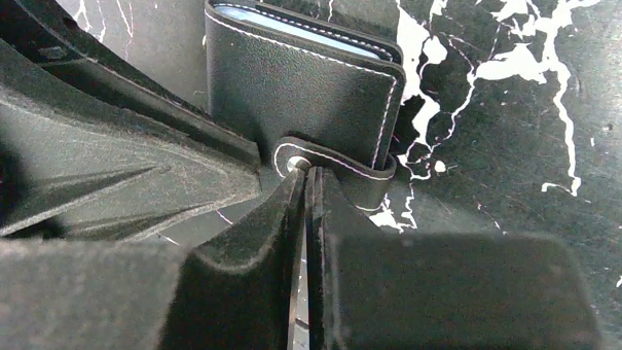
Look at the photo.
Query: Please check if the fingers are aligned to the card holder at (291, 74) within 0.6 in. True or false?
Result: False
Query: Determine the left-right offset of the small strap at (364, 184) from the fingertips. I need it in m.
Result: 0.020 m right
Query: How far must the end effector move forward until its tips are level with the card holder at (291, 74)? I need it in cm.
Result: Roughly 1.8 cm
